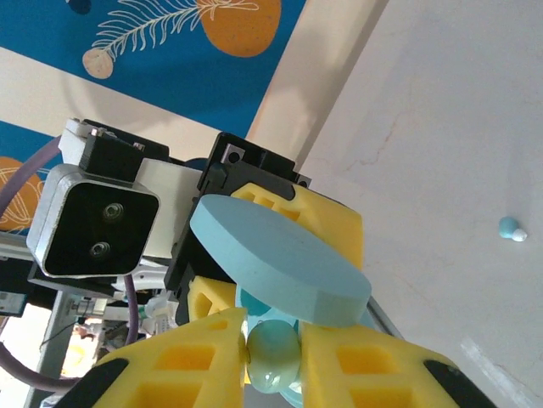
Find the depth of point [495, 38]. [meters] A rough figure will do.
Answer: Point [495, 38] lies at roughly 0.40 meters from the camera.
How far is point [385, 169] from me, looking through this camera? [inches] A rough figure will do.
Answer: Relative to the camera, point [385, 169] sits at a depth of 20 inches.
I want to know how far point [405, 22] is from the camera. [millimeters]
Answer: The z-distance from the camera to point [405, 22] is 558 millimeters.
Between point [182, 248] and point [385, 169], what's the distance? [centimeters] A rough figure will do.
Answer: Straight-line distance, point [182, 248] to point [385, 169]: 42 centimeters.
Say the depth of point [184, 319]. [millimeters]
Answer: The z-distance from the camera to point [184, 319] is 152 millimeters.
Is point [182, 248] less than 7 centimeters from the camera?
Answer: No.
